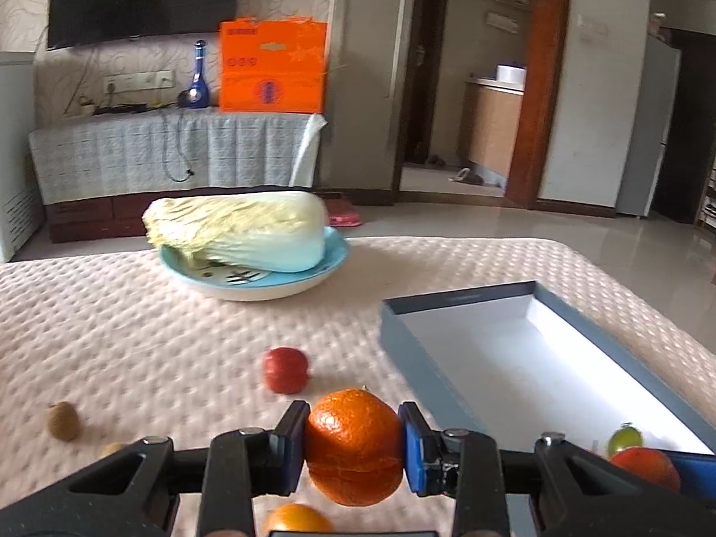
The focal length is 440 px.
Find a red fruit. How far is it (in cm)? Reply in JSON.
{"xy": [286, 369], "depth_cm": 29.7}
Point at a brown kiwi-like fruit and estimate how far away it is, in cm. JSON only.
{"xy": [63, 421], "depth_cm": 23.2}
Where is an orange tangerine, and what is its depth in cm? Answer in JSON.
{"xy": [354, 432], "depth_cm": 12.5}
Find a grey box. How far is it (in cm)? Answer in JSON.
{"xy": [414, 371], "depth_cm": 31.3}
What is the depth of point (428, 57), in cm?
306.3
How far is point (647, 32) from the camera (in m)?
2.09
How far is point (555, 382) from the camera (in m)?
0.34
